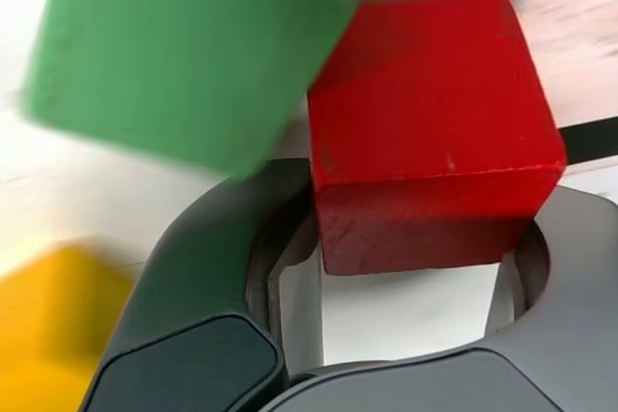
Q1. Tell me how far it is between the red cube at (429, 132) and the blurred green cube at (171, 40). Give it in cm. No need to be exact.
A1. 4

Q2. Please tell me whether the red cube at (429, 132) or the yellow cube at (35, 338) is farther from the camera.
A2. yellow cube

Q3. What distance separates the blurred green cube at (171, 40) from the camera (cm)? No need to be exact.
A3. 8

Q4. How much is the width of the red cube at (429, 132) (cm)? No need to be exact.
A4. 4

